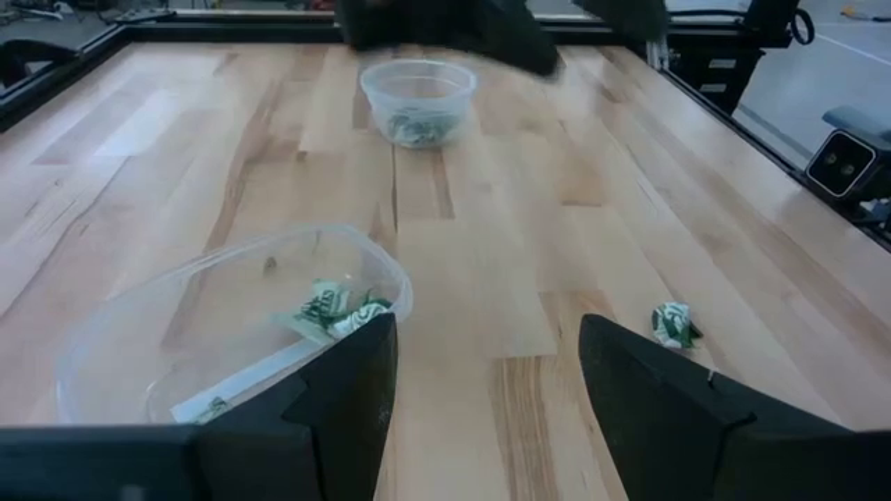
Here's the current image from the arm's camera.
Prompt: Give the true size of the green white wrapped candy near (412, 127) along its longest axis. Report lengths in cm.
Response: 5.4

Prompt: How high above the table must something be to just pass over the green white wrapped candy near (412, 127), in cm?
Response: 3.6

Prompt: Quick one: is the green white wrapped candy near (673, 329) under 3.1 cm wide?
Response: Yes

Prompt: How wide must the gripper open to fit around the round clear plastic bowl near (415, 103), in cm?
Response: 8.6

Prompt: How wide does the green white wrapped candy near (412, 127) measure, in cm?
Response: 3.3

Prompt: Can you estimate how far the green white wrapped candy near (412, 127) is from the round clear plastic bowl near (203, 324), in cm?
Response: 23.8

